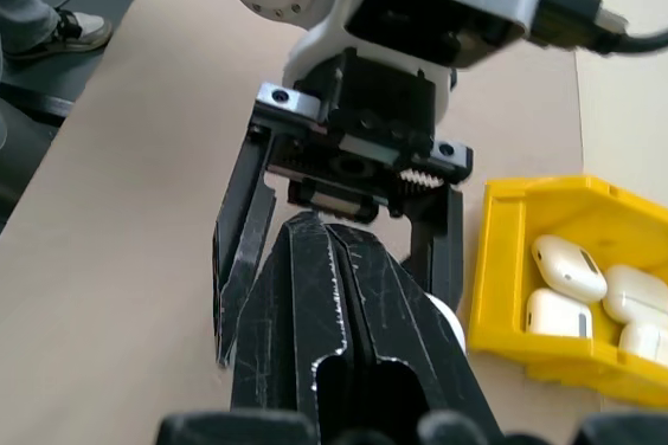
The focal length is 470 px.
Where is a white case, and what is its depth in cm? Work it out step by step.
Location: (570, 271)
Edge pixels: (558, 291), (580, 248)
Size in pixels = sqrt((580 - 558)**2 + (291 - 248)**2) = 48 px
Actual size ~ 3.3 cm
Distance = focal length * actual size / size in pixels = 470 * 3.3 / 48 = 32.3 cm
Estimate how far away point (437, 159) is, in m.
0.146
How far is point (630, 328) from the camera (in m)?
0.311
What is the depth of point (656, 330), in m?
0.312
